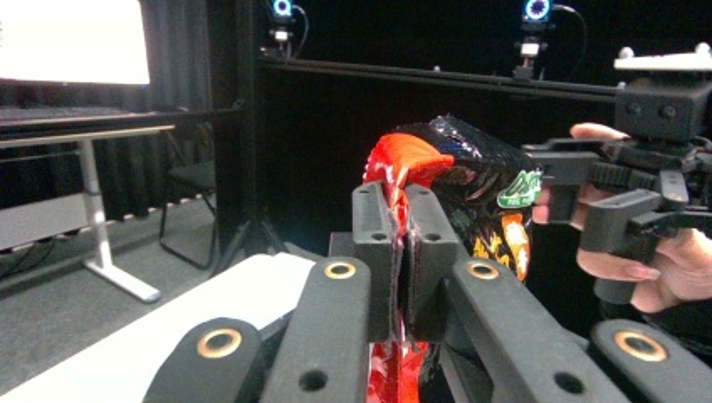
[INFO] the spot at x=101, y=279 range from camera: 167 centimetres
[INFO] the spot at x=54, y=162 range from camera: 176 centimetres
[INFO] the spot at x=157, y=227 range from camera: 221 centimetres
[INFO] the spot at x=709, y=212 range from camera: 17 centimetres
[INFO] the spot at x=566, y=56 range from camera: 112 centimetres
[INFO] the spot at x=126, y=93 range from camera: 187 centimetres
